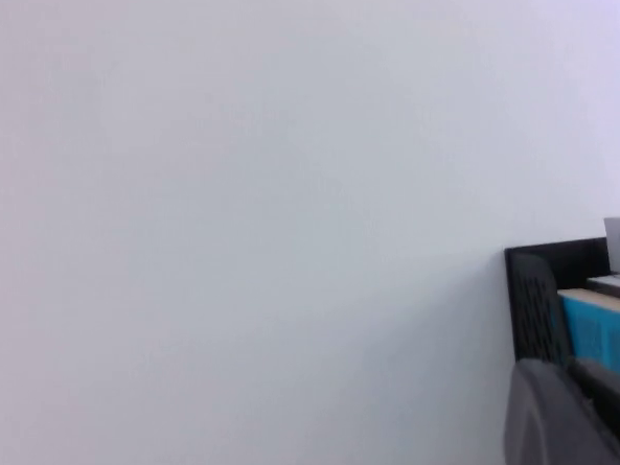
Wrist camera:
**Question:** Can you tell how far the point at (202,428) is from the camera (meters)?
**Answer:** 0.568 m

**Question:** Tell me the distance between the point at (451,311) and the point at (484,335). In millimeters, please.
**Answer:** 39 mm

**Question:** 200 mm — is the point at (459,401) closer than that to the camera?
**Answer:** No

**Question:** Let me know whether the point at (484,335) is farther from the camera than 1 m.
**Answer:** No

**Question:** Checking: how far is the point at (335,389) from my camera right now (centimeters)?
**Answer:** 57.8 cm

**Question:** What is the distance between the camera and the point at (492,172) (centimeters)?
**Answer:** 58.7 cm

